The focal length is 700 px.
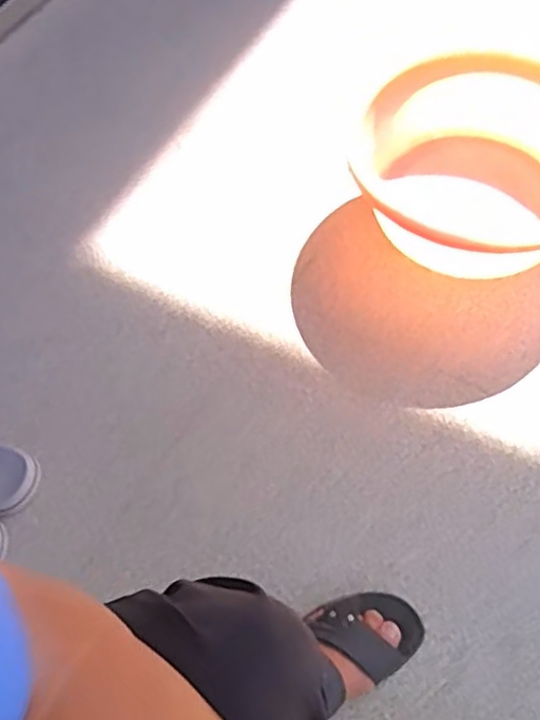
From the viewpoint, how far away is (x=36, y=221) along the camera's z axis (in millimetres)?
1200

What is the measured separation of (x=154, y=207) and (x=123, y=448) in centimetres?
45.3

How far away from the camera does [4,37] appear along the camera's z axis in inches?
56.00

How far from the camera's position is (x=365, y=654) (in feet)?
2.486

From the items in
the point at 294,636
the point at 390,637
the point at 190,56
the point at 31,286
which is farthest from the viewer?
the point at 190,56

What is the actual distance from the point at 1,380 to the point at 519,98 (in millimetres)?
872

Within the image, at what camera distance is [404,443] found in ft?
3.080

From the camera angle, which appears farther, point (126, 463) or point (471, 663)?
point (126, 463)

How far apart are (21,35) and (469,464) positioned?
117.0cm

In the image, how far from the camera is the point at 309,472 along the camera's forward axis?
926 millimetres

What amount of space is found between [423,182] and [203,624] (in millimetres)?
958

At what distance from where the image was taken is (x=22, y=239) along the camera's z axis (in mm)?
1182

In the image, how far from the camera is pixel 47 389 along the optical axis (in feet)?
3.344

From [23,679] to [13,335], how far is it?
903mm

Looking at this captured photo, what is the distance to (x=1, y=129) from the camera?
1.309 metres

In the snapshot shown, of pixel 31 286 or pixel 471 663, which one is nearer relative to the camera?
pixel 471 663

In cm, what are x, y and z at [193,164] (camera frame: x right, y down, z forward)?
(-12.7, -32.7, 126.1)

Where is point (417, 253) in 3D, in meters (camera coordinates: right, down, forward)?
(0.224, -0.155, 1.060)

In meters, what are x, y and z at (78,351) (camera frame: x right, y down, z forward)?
(-0.276, -0.006, 1.055)

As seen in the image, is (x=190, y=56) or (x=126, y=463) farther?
(x=190, y=56)

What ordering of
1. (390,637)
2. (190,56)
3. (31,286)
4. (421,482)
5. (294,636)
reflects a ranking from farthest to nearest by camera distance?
(190,56)
(31,286)
(421,482)
(390,637)
(294,636)

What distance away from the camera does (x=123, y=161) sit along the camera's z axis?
1.257 meters

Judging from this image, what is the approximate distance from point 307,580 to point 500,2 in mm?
1196
